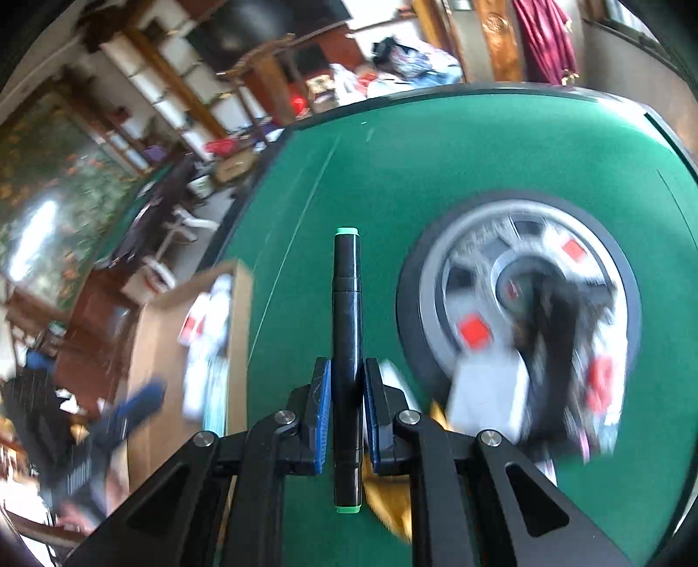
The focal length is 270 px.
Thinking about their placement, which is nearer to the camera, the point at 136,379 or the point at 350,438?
the point at 350,438

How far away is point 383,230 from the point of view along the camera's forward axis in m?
0.277

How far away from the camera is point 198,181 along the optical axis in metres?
2.445

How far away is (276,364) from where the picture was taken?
25.5 centimetres

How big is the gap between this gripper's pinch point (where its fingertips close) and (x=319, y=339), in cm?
12.1

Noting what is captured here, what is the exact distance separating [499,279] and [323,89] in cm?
230.4

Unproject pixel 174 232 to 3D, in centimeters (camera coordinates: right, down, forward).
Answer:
(-127.6, -47.2, 167.4)

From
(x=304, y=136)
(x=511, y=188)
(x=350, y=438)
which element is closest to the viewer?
(x=350, y=438)

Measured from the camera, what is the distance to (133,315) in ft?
4.172

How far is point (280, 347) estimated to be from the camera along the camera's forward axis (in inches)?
10.38

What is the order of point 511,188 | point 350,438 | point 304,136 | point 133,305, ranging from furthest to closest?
point 133,305 > point 304,136 > point 511,188 > point 350,438

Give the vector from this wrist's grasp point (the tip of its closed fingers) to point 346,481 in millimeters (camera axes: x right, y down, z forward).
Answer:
(-1, 47, -30)

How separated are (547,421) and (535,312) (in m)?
0.074

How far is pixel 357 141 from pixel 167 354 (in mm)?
448

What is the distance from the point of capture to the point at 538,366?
5.29 inches

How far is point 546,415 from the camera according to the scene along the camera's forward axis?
0.118 meters

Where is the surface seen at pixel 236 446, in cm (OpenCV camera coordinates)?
(-3.3, 4.6, 6.8)

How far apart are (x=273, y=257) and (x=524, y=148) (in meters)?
0.359

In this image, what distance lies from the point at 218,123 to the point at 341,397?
300.7 centimetres

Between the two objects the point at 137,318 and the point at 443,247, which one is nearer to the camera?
the point at 443,247

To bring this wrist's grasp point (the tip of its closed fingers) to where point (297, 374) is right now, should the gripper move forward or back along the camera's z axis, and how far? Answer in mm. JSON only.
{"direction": "forward", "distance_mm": 111}

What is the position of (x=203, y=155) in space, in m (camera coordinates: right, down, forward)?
(-1.496, -1.473, 2.261)

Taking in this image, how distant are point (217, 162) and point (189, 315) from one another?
1719 mm

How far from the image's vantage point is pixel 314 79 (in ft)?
5.438

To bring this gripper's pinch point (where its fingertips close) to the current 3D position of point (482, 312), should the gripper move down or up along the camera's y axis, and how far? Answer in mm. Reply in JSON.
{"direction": "up", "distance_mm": 23}

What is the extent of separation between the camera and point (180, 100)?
1787 mm

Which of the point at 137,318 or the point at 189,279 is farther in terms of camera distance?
the point at 137,318
